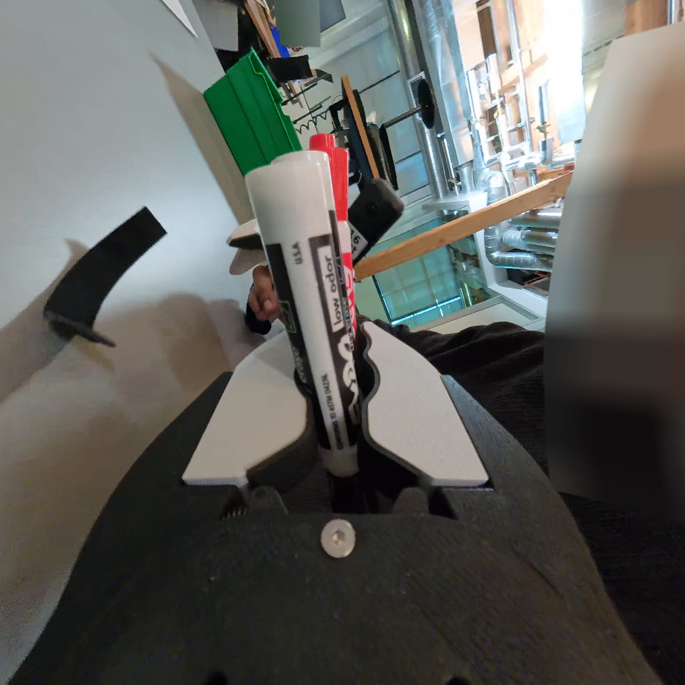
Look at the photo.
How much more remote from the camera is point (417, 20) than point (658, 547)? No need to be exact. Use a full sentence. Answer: How much farther point (417, 20) is than point (658, 547) from the camera: 3.9 metres.
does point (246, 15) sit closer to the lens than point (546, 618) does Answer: nope
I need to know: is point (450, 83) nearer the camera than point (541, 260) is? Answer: nope
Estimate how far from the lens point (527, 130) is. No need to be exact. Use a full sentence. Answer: Point (527, 130) lies at roughly 3.2 metres from the camera.
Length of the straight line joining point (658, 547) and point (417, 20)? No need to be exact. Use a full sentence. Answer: Taking depth into account, point (658, 547) and point (417, 20) are 6.2 metres apart.
